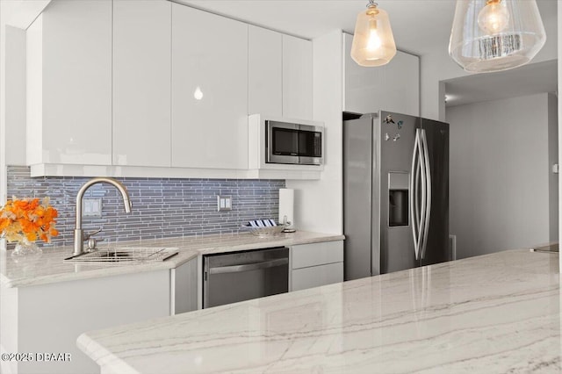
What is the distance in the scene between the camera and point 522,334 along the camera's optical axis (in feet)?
3.62

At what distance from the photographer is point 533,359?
96cm

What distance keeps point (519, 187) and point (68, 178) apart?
4982mm

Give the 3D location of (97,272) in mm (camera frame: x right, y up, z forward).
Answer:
(-805, -377, 2029)

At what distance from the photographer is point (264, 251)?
296 cm

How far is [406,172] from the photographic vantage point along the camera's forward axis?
136 inches

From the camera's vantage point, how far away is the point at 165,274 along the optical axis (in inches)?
89.5

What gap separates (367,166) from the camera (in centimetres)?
337

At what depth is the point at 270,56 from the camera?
11.2ft

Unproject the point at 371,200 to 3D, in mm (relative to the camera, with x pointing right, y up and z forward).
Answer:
(652, -99, 3340)

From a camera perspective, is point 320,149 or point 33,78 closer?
point 33,78

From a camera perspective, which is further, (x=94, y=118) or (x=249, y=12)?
(x=249, y=12)

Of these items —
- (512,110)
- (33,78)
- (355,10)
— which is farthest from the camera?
(512,110)

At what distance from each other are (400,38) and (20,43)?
2697mm

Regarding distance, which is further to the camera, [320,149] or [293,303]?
[320,149]

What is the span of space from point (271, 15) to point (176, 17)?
2.20 feet

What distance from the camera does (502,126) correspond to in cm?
569

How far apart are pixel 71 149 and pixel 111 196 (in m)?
0.50

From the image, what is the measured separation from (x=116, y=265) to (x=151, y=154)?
85 centimetres

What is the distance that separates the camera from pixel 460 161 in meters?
6.08

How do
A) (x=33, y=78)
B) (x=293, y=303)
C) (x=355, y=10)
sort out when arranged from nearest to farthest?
(x=293, y=303)
(x=33, y=78)
(x=355, y=10)

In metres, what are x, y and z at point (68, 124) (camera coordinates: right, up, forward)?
(-1.15, 0.34, 2.48)

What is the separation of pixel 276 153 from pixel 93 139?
1241 millimetres
